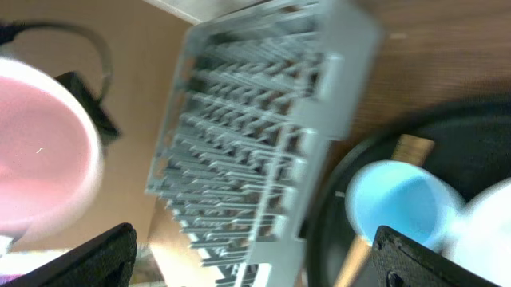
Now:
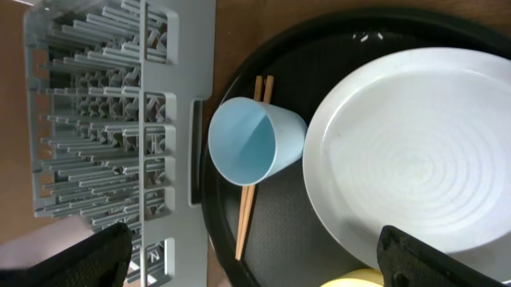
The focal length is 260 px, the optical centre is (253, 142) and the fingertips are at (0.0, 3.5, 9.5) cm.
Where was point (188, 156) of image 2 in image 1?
[304, 191]
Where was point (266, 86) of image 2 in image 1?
[417, 148]
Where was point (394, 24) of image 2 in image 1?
out of view
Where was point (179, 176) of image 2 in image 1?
[294, 208]
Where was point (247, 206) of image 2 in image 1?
[356, 260]
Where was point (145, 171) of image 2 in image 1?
[268, 195]
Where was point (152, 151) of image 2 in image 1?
[278, 178]
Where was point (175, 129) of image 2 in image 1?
[307, 163]
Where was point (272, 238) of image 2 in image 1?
out of view
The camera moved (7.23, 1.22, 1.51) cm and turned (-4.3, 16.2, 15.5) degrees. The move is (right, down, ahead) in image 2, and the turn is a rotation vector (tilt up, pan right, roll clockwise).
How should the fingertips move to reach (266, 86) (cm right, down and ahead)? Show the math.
Match in image 1: (417, 148)
Lens distortion: small
Corrected for the turn = (417, 148) rotated by (4.3, -16.2, -15.5) degrees = (323, 99)
Disparity in x = 323 − 266 = 57 px
Pixels from centre = 323 − 253 = 70 px
Depth = (focal length × move right − pixels from centre × move ahead) / disparity = (260 × 7.23 − 70 × 1.51) / 57 = (1879.8 − 105.7) / 57 = 1774.1 / 57 = 31.1 cm
Right of the camera = (x − centre x) × depth / focal length = (266 − 253) × 31.1 / 260 = 1.6 cm
Down from the camera = (y − centre y) × depth / focal length = (86 − 142) × 31.1 / 260 = -6.7 cm
Offset = (right, down, depth) − fingertips = (1.6, -6.7, 31.1) − (0.0, 3.5, 9.5) = (1.6, -10.2, 21.6) cm
Would the fingertips close on that exact spot? no
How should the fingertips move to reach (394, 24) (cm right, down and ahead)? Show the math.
Match in image 1: out of view, so can't triangulate
Depth ≈ 21.4 cm
Right of the camera ≈ 11.7 cm
Down from the camera ≈ -9.9 cm
Offset = (right, down, depth) − fingertips = (11.7, -9.9, 21.4) − (0.0, 3.5, 9.5) = (11.7, -13.4, 11.9) cm
Would the fingertips close on that exact spot? no
